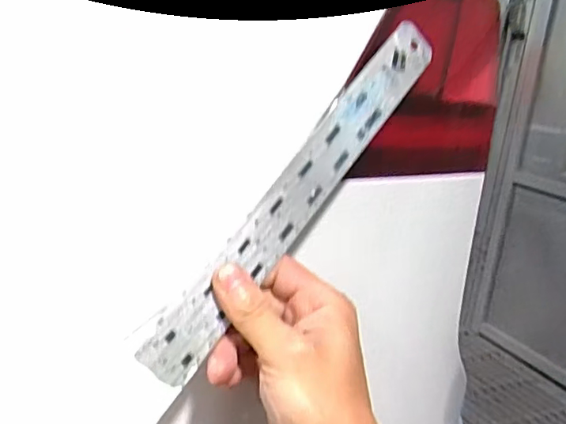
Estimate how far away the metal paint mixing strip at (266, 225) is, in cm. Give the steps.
Edge pixels: (416, 27), (152, 374)
Physical size ≈ 25.3 cm
Size in pixels = sqrt((416 - 152)^2 + (374 - 27)^2) = 436 px
Focal length ≈ 580 px
Distance from the camera = focal length * physical size / size in pixels = 580 * 25.3 / 436 = 33.7 cm
